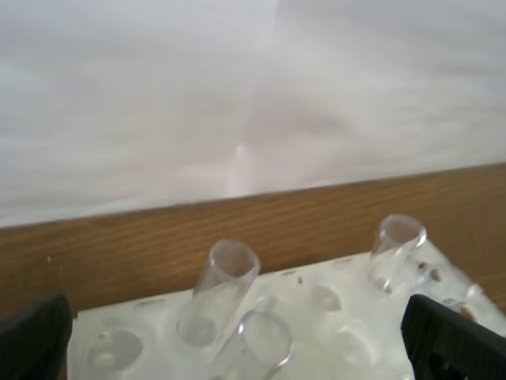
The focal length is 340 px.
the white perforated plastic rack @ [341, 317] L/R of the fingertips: right
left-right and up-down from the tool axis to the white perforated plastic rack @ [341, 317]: right by 4.2 centimetres and down by 3.4 centimetres
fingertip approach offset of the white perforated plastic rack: 3.5 centimetres
